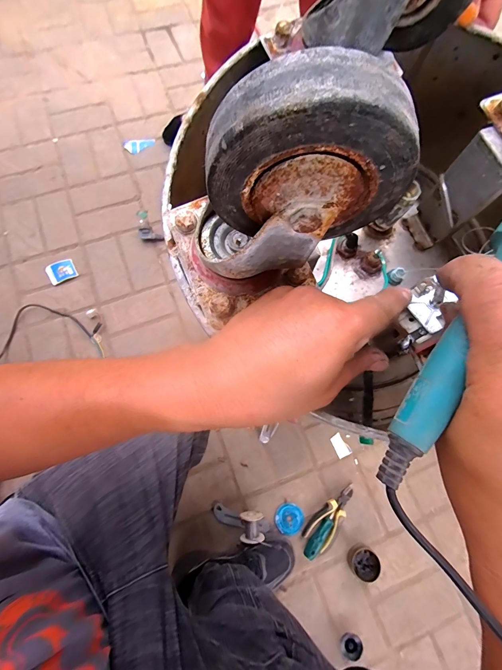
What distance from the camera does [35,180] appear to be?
951 millimetres

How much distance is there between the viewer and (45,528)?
410 millimetres

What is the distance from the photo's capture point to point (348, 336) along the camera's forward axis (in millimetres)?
149

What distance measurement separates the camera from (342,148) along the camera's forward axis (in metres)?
0.119

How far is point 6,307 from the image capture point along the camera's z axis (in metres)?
0.838

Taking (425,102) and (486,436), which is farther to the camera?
(425,102)

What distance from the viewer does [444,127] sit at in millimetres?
378

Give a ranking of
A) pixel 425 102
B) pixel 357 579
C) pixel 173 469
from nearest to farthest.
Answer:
pixel 425 102
pixel 173 469
pixel 357 579

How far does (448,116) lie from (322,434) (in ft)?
2.156

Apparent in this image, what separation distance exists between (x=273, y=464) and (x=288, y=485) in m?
0.059

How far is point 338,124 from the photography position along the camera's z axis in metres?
0.109

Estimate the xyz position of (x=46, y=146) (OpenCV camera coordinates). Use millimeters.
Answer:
(-665, -612, 979)

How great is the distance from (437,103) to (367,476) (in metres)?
0.740

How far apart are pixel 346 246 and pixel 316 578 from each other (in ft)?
2.407

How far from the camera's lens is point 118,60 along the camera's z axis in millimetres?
1066

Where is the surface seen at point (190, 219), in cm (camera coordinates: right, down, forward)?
(-4.5, -8.5, 22.3)

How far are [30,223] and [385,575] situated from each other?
52.24 inches

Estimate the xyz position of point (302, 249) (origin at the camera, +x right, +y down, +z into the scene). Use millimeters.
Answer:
(31, -51, 180)

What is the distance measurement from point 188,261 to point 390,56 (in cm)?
25.4

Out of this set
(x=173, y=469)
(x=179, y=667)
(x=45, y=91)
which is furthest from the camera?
(x=45, y=91)

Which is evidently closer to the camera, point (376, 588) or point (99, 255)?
point (376, 588)

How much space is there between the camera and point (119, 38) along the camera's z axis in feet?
3.733

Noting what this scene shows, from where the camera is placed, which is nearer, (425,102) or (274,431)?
(425,102)
